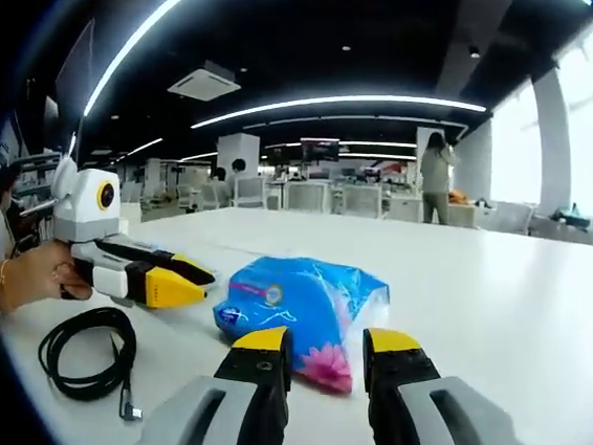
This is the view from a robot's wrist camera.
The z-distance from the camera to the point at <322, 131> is 546.4 cm.
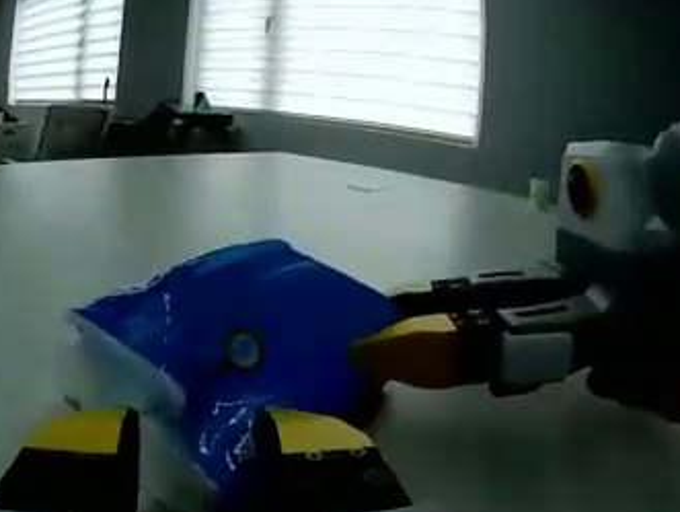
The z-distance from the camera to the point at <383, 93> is 211.0 cm.
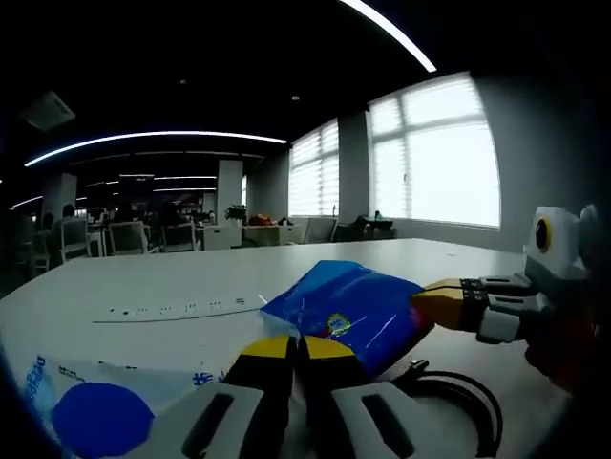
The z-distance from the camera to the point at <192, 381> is 11.9 cm.
